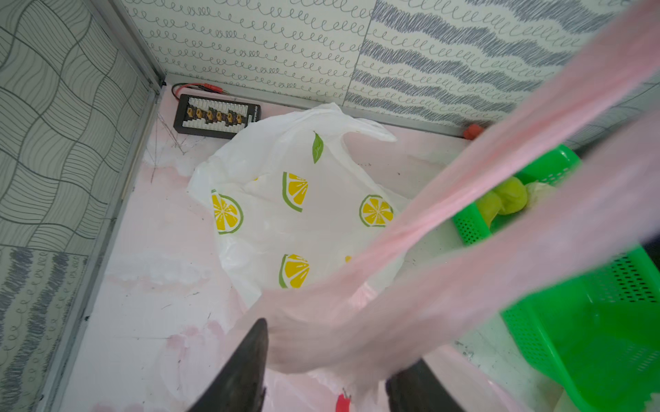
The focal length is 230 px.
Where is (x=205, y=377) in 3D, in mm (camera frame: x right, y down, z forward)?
(-169, 236, 329)

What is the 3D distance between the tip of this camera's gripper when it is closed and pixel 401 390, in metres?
0.04

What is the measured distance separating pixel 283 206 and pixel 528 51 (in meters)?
0.46

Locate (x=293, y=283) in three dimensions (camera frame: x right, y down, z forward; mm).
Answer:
(-44, 108, 324)

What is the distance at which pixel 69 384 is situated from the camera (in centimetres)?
30.4

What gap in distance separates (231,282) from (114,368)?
0.576ft

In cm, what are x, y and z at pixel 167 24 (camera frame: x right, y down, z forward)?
(-25.7, -27.0, 37.8)

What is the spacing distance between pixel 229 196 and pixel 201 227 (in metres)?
0.09

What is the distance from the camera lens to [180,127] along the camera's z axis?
40.6 cm

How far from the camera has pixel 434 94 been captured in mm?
461

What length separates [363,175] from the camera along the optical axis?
1.292 feet

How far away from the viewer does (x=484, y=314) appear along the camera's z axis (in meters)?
0.07

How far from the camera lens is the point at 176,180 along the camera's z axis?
1.296ft

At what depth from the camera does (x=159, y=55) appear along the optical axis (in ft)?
1.43

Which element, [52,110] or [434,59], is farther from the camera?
[434,59]

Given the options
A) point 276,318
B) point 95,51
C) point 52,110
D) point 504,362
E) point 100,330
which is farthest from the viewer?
point 504,362

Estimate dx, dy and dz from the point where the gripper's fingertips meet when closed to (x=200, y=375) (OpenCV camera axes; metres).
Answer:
(-0.176, 0.182, 0.233)

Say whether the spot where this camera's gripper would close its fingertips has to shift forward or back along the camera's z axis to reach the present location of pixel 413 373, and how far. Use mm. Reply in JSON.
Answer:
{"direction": "back", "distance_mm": 31}

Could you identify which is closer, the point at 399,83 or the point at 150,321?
the point at 150,321

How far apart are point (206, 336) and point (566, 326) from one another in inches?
24.94

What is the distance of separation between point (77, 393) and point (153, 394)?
0.09 metres

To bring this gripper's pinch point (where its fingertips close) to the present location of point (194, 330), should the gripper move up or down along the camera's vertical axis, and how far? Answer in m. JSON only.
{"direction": "down", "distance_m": 0.129}

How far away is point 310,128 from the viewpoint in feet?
1.31

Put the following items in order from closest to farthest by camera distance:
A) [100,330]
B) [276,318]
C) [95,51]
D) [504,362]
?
[276,318]
[100,330]
[95,51]
[504,362]

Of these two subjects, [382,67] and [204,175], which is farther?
[382,67]

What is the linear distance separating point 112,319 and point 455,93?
0.67 meters

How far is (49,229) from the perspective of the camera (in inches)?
12.45
